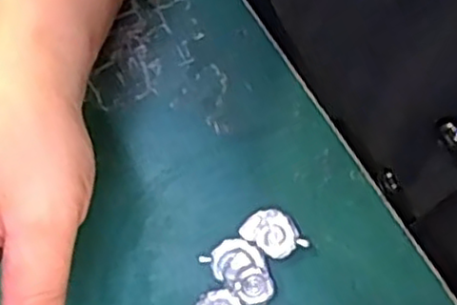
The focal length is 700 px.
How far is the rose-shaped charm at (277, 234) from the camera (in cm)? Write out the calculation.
Endpoints: (255, 211), (306, 247)
Real span ≈ 2.7 cm
Span in pixels = sqrt((306 - 255)^2 + (247 - 211)^2) = 62 px
Depth = focal length * real span / span in pixels = 700 * 2.7 / 62 = 30.5 cm
